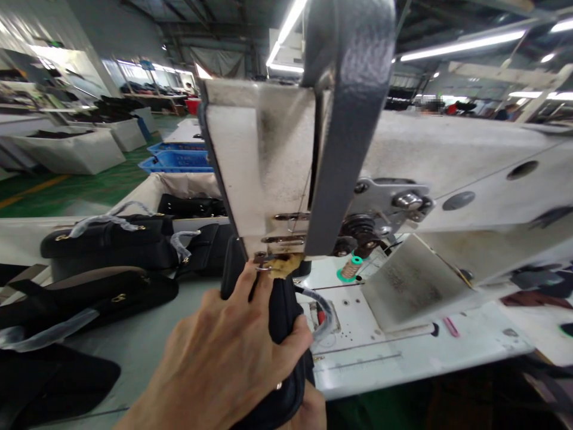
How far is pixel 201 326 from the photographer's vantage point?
156mm

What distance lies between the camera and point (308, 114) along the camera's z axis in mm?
80

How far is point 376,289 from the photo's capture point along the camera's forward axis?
0.47m

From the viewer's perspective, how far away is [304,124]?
82 mm

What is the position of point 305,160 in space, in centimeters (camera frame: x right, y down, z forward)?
(0.9, -3.5, 9.1)

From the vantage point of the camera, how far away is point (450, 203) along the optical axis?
4.61 inches

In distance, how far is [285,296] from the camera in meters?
0.22

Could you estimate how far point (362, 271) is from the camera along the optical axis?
1.964ft

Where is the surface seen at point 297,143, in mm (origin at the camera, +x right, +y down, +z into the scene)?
(5, -43, 86)

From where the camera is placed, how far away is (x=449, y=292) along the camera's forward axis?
0.845 feet

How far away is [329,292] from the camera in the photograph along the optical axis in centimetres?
55.3
